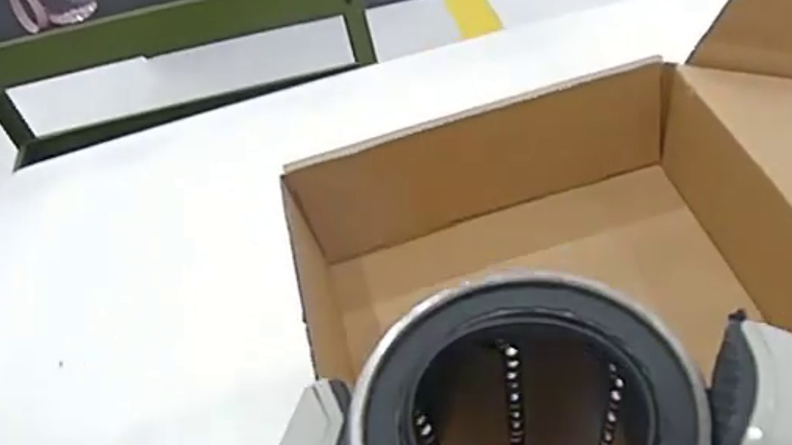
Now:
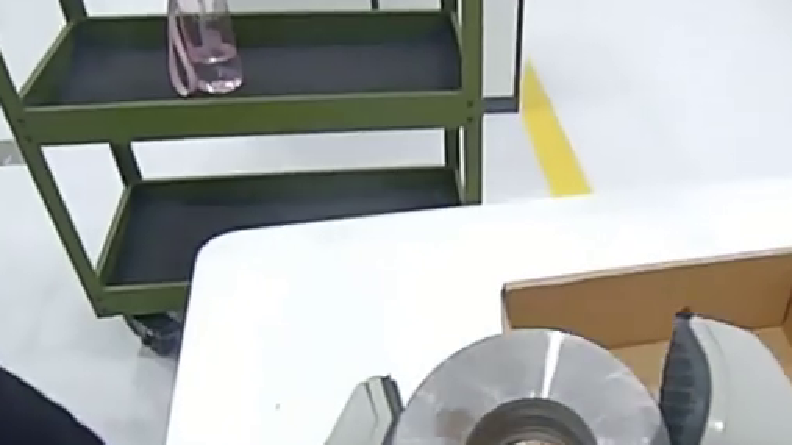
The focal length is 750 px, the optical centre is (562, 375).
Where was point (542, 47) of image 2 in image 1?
out of view
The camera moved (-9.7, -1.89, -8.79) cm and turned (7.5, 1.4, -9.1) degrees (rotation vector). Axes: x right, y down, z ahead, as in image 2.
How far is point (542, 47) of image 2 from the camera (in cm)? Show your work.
Match in image 1: out of view, so can't triangulate
Depth by eye ≈ 221.0 cm
